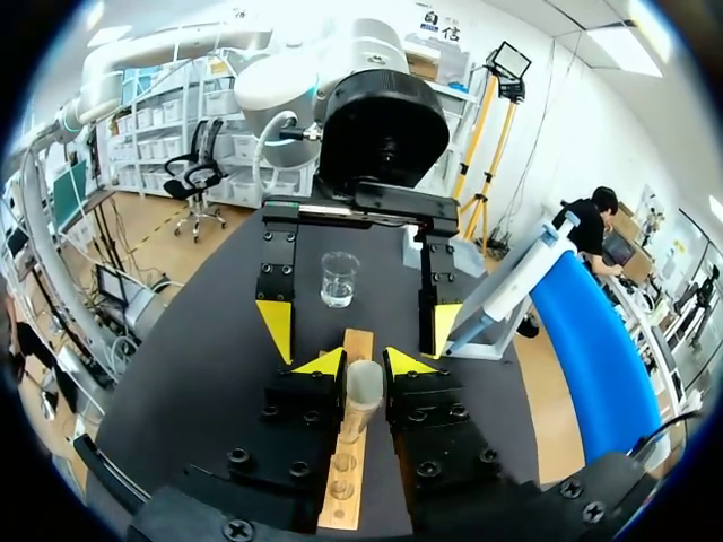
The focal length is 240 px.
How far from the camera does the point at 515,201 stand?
2120mm

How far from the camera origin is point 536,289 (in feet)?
0.684

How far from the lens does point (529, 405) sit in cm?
29.5

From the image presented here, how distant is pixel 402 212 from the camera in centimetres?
14.8

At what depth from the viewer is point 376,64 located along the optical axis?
14.3 centimetres

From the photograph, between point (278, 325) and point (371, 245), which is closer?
point (278, 325)

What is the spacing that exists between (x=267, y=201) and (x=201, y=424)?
31.0 centimetres

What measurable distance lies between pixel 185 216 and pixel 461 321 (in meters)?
2.568

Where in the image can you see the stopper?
(365,383)

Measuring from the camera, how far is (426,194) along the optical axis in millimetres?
154

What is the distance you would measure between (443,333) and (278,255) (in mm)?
111

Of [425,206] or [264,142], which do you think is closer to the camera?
[425,206]

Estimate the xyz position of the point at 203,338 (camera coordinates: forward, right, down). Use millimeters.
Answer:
(313, -268, 123)

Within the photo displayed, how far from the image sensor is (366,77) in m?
0.089

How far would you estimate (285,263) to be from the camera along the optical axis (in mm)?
132

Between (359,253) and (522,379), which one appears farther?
(359,253)

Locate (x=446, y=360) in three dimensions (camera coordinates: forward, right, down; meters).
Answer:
(0.367, 0.137, 0.166)

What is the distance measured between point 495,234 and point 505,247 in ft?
0.656
